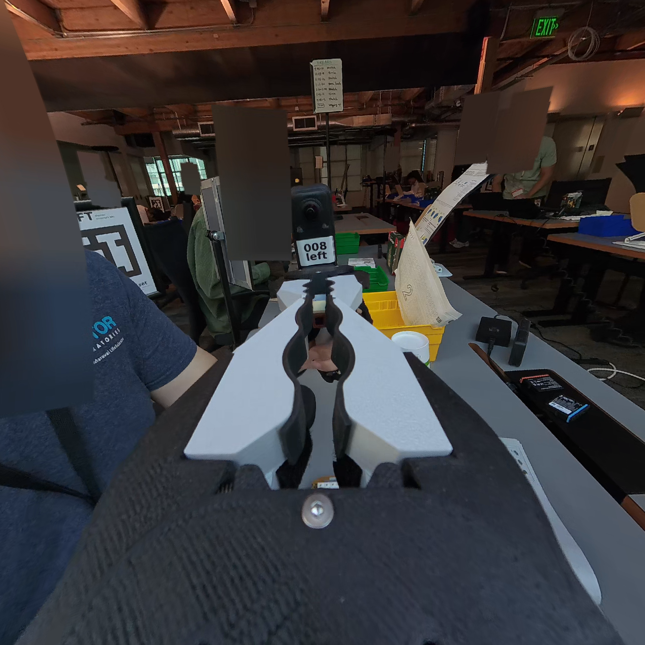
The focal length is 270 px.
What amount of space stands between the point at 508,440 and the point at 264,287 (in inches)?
39.04

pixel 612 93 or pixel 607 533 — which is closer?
pixel 607 533

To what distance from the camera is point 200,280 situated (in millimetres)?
1180

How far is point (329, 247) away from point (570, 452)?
0.489m

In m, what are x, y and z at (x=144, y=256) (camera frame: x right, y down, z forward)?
(-0.556, -0.206, 0.846)

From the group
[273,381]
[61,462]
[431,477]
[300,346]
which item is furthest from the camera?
[61,462]

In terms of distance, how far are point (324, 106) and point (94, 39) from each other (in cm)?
431.6

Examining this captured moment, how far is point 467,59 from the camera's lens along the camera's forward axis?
4.029m

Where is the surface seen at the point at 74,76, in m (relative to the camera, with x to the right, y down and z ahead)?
(-3.745, -3.715, 4.080)

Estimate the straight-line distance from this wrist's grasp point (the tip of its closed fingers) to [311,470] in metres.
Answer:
0.337

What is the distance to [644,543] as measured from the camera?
0.294 metres

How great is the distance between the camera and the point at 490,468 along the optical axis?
0.061 meters

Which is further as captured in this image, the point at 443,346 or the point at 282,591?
the point at 443,346

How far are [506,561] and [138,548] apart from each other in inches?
2.40

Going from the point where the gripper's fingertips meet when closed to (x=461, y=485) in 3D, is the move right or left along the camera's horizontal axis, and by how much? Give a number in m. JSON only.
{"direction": "right", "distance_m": 0.031}

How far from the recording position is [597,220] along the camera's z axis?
1734mm

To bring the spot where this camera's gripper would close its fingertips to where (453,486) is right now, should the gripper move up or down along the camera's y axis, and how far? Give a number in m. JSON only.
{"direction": "down", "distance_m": 0.048}

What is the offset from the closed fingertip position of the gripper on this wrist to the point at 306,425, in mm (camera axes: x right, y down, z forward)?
(-26, 188, 307)

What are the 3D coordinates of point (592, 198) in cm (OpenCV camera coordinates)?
(255.0, -117.6, 255.6)

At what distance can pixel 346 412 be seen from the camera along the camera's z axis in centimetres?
7.3

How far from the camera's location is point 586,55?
12.949ft

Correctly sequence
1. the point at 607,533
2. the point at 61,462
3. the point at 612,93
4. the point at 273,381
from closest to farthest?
the point at 273,381
the point at 61,462
the point at 607,533
the point at 612,93

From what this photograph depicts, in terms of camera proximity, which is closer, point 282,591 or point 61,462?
point 282,591

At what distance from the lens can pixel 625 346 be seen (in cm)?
178.5

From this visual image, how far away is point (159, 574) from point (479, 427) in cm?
7.3

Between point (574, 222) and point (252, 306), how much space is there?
224.3cm

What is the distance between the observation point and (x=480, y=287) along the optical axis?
9.566 feet
